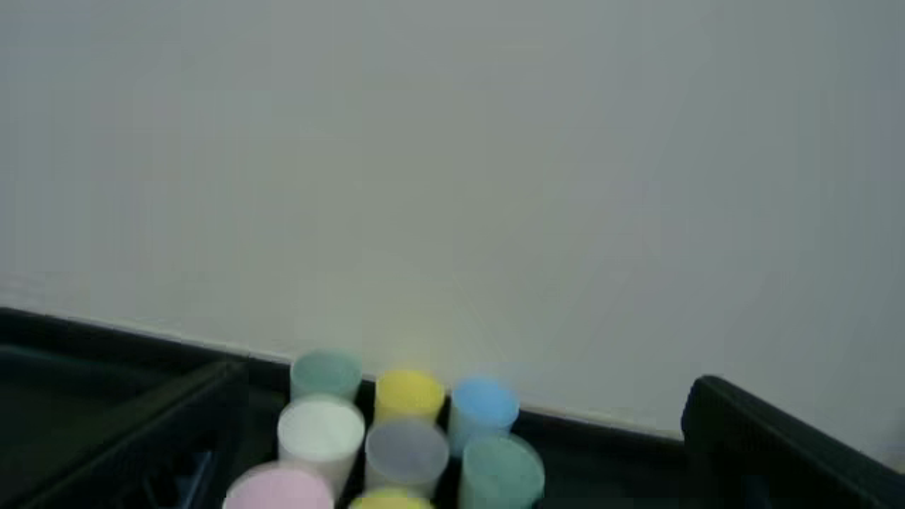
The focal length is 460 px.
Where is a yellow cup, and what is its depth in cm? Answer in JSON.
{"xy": [410, 389], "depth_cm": 49.3}
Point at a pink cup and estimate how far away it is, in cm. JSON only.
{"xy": [277, 485], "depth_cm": 34.2}
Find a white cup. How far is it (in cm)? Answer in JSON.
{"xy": [321, 423], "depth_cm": 42.1}
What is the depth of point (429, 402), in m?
0.479
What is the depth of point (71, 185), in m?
0.477
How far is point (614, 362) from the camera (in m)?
0.538
